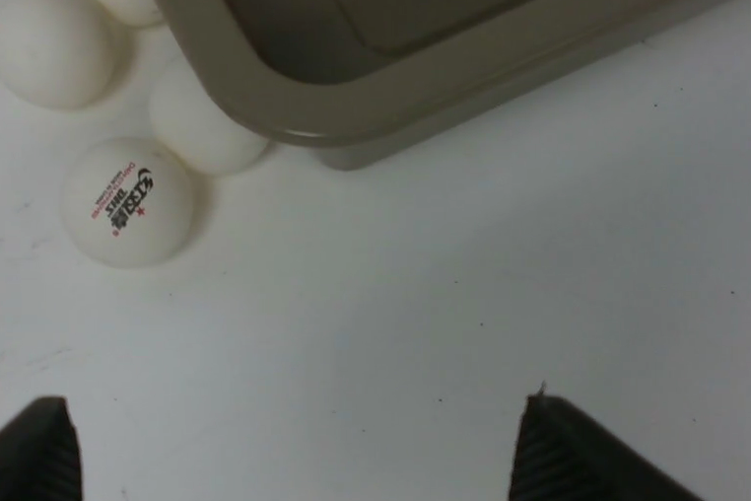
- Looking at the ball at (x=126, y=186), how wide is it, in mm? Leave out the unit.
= 39
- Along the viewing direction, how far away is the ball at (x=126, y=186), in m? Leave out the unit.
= 0.256
